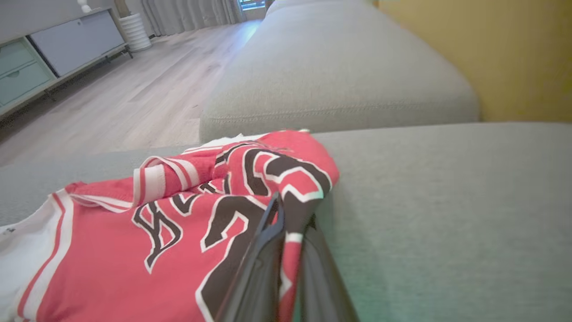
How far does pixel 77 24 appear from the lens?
1.72 metres

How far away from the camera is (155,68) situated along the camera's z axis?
6.329ft

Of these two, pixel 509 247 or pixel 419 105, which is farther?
pixel 419 105

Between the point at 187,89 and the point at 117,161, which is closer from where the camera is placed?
the point at 117,161

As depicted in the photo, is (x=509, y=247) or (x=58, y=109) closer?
(x=509, y=247)

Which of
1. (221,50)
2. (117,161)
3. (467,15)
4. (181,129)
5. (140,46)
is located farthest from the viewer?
(140,46)

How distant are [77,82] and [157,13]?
1.60 metres

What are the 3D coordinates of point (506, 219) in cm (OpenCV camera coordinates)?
(16.4, 3.0, 15.8)

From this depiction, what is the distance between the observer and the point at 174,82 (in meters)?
1.59

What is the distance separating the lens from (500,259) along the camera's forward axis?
138mm

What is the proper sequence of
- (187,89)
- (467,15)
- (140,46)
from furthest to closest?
(140,46) → (187,89) → (467,15)

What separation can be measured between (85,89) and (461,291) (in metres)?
2.62

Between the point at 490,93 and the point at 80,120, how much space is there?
6.424 feet

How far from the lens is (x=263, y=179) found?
5.35 inches

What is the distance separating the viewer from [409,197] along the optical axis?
182 millimetres

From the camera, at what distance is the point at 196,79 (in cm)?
155.9

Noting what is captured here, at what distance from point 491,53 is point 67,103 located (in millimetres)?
2458

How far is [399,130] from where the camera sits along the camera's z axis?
0.899ft

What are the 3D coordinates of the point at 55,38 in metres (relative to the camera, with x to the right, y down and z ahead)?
(-1.778, -1.079, 1.567)

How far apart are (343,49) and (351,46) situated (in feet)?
0.09

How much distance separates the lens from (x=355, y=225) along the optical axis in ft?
0.55

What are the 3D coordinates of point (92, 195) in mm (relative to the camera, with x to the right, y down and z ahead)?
(-178, 15, 197)

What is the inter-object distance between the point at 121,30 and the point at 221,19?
1.26 m
